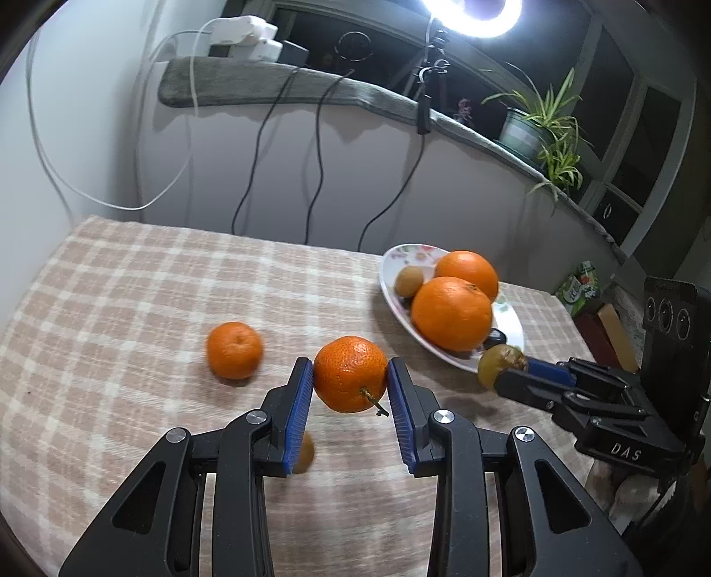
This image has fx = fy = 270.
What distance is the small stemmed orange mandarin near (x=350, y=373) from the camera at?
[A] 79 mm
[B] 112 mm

B

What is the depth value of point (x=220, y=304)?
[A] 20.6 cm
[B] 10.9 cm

A

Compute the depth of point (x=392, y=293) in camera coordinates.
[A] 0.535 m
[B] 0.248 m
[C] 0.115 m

B

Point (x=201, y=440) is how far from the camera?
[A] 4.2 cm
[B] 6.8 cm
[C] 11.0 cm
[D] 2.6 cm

B

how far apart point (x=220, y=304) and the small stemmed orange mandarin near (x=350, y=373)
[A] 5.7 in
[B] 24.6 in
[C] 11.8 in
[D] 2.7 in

A

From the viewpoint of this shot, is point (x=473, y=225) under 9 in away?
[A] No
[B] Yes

A

